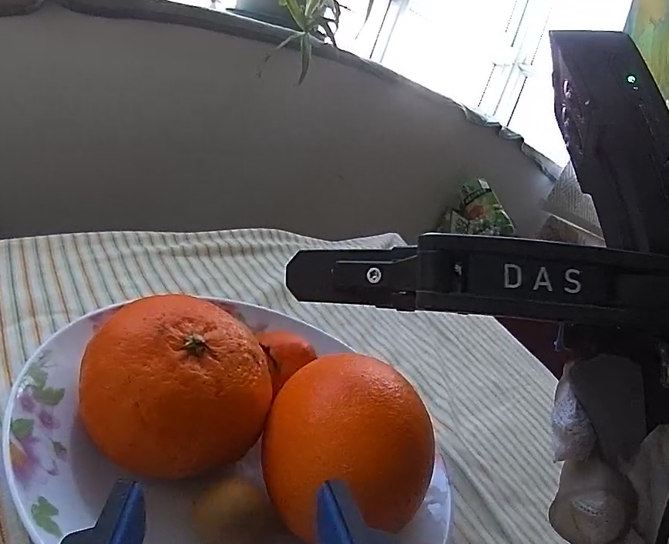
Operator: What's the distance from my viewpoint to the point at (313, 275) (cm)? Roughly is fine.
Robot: Estimated at 17 cm.
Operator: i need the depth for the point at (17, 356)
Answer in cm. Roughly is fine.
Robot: 19 cm.
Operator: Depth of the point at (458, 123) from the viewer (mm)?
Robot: That's 793 mm.
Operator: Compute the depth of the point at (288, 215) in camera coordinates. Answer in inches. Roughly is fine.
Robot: I'd estimate 27 in.
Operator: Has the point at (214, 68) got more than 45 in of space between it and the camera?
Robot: no
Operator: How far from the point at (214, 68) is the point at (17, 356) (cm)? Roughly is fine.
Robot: The distance is about 42 cm.
